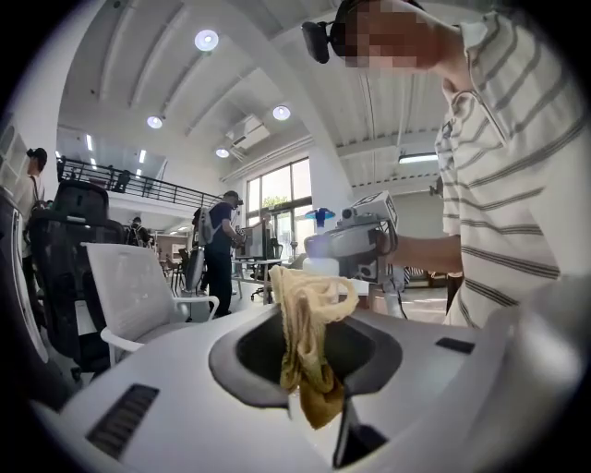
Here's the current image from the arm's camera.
1. Camera distance of point (372, 228), in m? Use a full sentence.
In this image, the depth of point (372, 228) is roughly 0.17 m.
2. Of point (405, 122) and point (264, 192), which is a longer way from the camera? Use a full sentence.
Out of point (405, 122) and point (264, 192), the one further from the camera is point (264, 192).
3. Does point (391, 182) sit beyond the 6 m mark from the camera?
No.
4. Tell me how far into the scene point (247, 259) sits, measured from the camera. (Unit: m) Use a full sentence.
The picture puts point (247, 259) at a depth of 1.81 m.
5. What is the depth value of point (173, 227), in m? Use a full sentence.
Along the camera's viewing axis, point (173, 227) is 4.50 m out.
6. is point (404, 183) further away than 6.7 m from cam
No.
